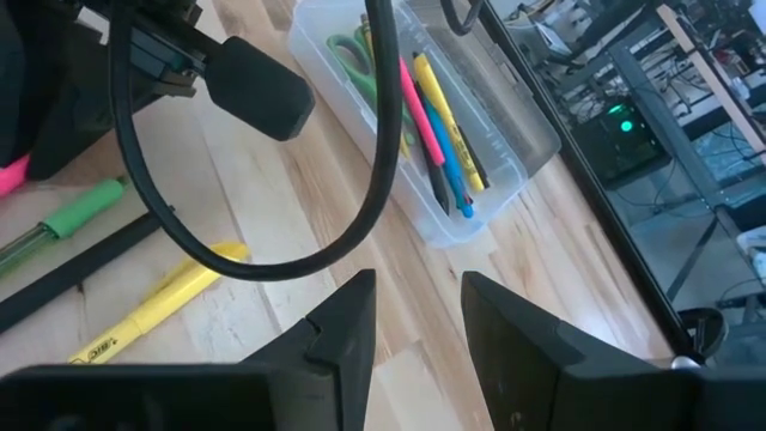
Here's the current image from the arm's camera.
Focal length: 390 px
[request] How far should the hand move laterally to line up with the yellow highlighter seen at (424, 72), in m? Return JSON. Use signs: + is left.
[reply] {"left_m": -0.025}
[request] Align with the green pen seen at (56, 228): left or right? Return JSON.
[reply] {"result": "left"}
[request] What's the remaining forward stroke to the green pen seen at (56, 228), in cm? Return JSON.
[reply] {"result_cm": 5.7}
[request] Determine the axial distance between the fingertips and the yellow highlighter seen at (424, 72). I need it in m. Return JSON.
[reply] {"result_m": 0.279}
